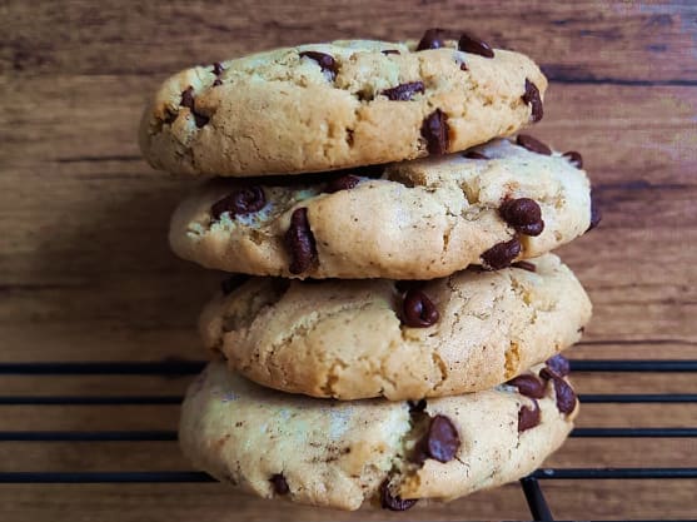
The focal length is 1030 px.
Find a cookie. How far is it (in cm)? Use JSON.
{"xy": [391, 215], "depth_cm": 17.0}
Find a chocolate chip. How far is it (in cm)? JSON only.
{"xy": [300, 242], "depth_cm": 16.9}
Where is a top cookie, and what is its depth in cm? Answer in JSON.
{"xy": [338, 105], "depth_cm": 16.9}
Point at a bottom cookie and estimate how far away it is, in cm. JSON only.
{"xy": [374, 440], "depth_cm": 17.8}
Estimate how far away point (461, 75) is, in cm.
17.3
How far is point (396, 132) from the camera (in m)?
0.169
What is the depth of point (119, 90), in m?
0.234
